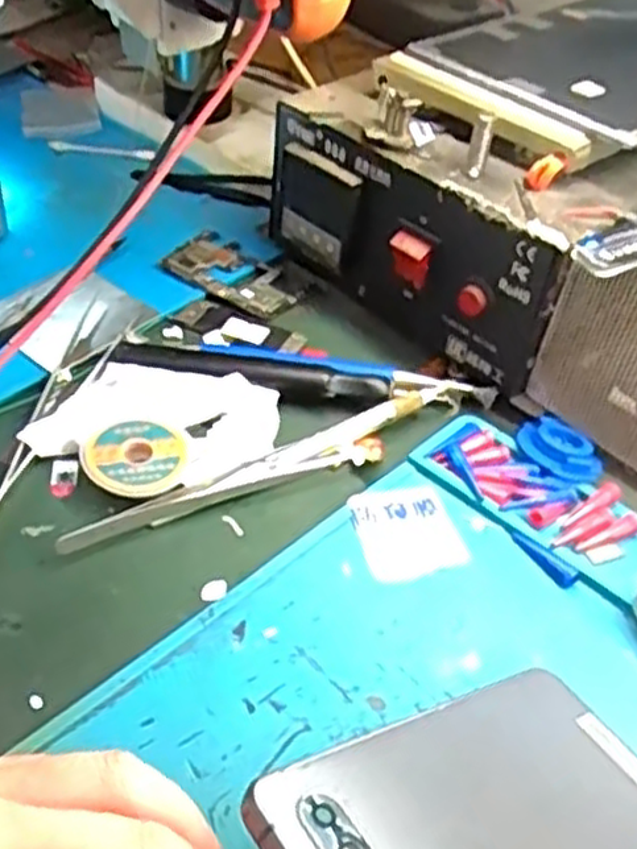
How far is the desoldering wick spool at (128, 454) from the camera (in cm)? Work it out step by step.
Endpoints: (79, 458), (190, 458)
True span: about 4.5 cm
Apparent span = 190 - 79 = 111 px
Focal length: about 890 px
Depth = focal length * true span / apparent span = 890 * 4.5 / 111 = 36.1 cm
